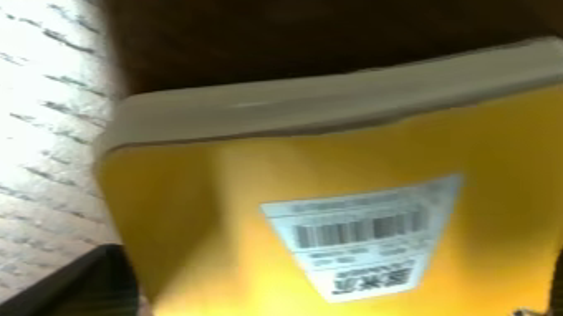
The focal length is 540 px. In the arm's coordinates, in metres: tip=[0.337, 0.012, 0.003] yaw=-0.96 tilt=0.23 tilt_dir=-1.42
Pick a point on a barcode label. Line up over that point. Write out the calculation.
Barcode label: at (361, 204)
Going straight down, the gripper lands at: (338, 282)
Offset right in the image ≈ 0.002 m
Offset up in the image ≈ 0.020 m
Image right, in the arm's axes = (cos(yaw), sin(yaw)) = (cos(-0.96), sin(-0.96)) = (0.574, -0.819)
Image up, in the arm's axes = (-sin(yaw), cos(yaw)) = (0.819, 0.574)
Move = offset right × image right + offset up × image up = 0.002 × (0.574, -0.819) + 0.020 × (0.819, 0.574) = (0.018, 0.010) m
Goal = tip + move = (0.337, 0.012) + (0.018, 0.010) = (0.355, 0.022) m
Length of the move = √(0.018² + 0.010²) = 0.021 m
Lined up to begin with (within 0.02 m)? 0.021 ≥ 0.02, so no
